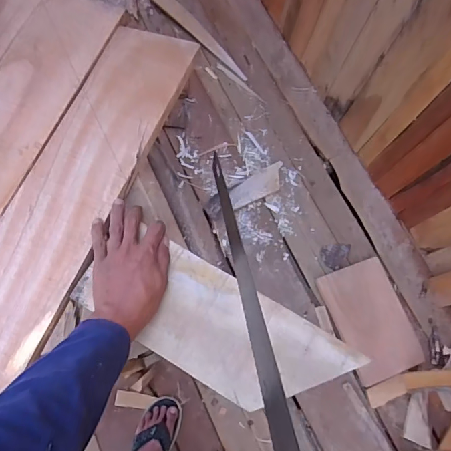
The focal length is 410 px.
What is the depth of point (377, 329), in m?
1.199
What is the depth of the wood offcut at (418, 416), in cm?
114.6
